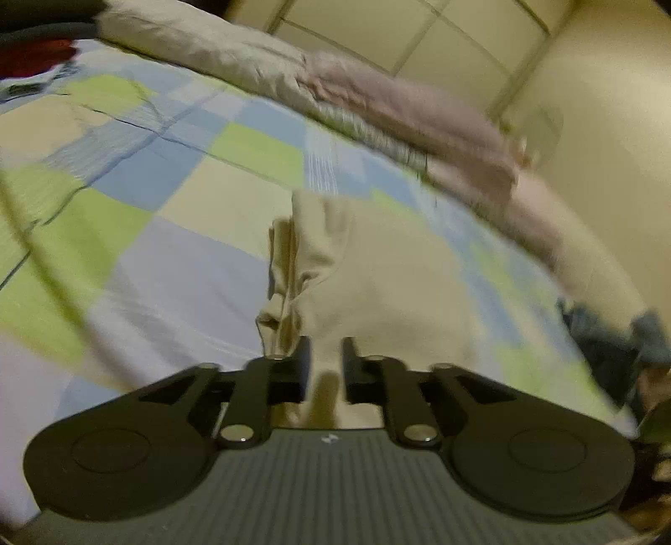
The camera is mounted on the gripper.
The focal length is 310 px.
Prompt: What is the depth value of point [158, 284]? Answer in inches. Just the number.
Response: 8

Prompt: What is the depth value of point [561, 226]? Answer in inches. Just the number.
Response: 40

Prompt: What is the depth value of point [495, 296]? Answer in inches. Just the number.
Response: 22

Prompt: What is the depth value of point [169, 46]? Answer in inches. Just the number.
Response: 21

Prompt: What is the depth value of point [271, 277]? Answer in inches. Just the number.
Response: 11

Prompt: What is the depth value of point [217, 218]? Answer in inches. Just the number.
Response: 11

